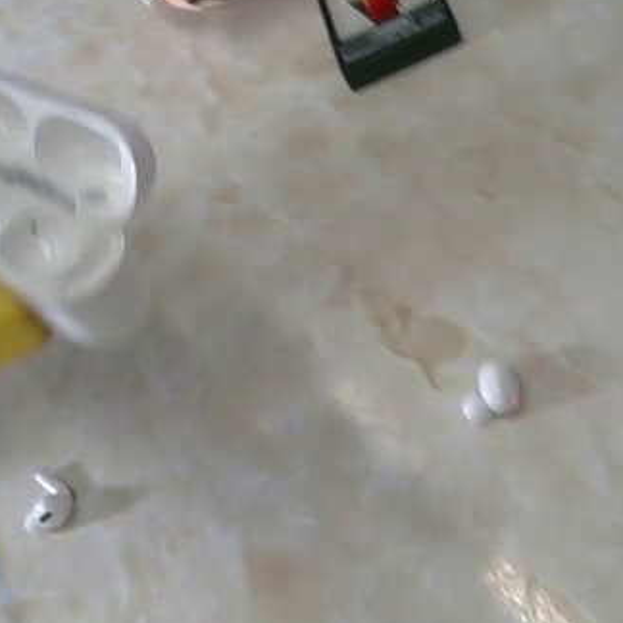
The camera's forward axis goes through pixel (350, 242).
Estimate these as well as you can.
camera frame (x right, y up, z backward): where is the white earbud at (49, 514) relative to the fingertip point, in inches? (-5.5, -3.5, -10.0)
